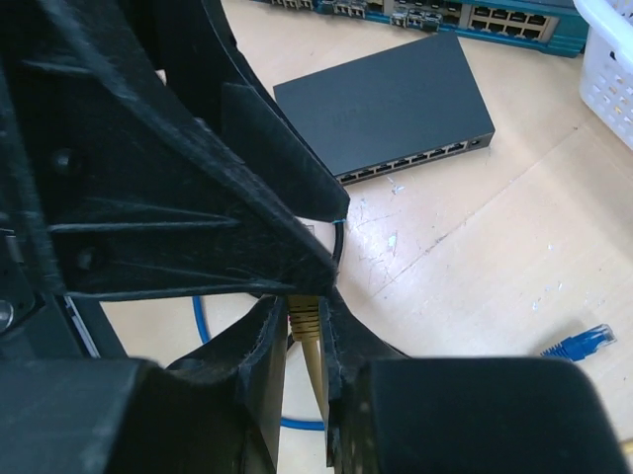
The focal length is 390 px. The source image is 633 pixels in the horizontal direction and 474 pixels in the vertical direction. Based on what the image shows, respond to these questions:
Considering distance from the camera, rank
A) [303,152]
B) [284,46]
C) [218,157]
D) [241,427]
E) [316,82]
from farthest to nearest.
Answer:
[284,46] → [316,82] → [303,152] → [218,157] → [241,427]

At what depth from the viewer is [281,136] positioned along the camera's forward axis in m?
0.154

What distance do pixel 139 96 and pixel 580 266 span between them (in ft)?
0.963

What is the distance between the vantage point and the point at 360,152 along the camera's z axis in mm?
303

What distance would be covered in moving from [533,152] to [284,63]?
23.2cm

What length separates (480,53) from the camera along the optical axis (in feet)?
1.087

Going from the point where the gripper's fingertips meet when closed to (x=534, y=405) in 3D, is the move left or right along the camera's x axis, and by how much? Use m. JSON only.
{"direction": "right", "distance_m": 0.023}

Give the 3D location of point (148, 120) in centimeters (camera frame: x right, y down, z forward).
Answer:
(-3.9, -2.8, 9.0)

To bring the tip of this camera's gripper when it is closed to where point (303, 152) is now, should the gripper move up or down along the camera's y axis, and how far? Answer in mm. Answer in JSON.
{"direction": "up", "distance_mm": 54}

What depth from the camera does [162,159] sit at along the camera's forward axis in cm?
9.9

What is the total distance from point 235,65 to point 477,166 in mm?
225

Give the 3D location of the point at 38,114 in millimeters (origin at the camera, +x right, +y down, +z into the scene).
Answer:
(-63, -28, 87)

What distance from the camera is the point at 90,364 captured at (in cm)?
3.4

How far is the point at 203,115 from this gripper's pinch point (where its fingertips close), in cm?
7.9

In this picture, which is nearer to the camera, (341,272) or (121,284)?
(121,284)

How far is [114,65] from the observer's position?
82mm

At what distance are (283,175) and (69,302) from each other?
11.45 inches

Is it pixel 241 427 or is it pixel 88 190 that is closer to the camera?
pixel 241 427

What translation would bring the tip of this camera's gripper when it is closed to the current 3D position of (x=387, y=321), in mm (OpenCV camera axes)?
(56, 41, 139)

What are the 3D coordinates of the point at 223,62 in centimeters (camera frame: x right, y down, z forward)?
(-3.5, -6.5, 14.2)

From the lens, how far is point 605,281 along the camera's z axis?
10.42 inches

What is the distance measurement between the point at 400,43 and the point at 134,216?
323mm

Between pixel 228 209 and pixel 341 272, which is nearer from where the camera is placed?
pixel 228 209

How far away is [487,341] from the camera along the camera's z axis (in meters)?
0.270

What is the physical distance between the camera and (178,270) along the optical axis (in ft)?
0.381

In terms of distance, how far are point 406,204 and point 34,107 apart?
26.0 cm

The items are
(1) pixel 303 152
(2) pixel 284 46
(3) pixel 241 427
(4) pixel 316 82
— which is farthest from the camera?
(2) pixel 284 46
